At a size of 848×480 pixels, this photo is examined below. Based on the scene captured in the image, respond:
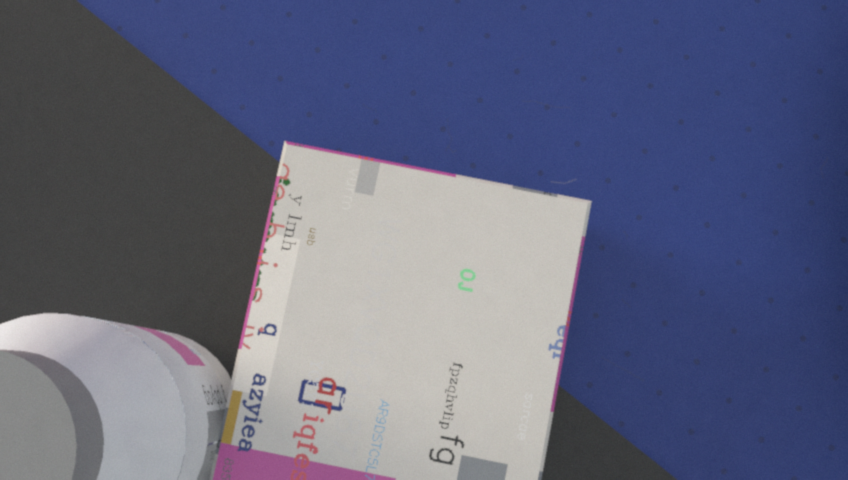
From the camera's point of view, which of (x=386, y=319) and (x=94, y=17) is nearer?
(x=386, y=319)

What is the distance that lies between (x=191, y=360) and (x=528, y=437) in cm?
7.2

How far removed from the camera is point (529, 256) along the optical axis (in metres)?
0.222

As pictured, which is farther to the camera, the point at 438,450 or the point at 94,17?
the point at 94,17

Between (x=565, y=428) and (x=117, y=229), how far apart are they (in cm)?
11.8

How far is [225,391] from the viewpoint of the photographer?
23.4cm

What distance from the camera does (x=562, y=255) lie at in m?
0.222

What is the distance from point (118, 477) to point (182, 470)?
22 mm

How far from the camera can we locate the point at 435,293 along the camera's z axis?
0.221 metres

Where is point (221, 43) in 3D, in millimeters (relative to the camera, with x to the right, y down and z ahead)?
(-51, -49, 259)

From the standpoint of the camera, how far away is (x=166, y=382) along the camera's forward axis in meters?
0.184

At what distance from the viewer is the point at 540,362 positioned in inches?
8.63

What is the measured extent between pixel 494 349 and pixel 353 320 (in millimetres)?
31

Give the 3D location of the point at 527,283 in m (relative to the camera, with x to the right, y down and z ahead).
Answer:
(0.022, 0.009, 0.222)

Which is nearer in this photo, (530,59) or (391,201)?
(391,201)

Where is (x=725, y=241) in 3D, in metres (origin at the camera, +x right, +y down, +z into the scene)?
(0.073, 0.000, 0.252)

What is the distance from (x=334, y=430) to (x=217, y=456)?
2.5 cm

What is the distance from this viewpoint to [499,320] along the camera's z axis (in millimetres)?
221

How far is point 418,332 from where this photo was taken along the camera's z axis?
8.67 inches

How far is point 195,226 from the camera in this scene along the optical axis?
9.91 inches
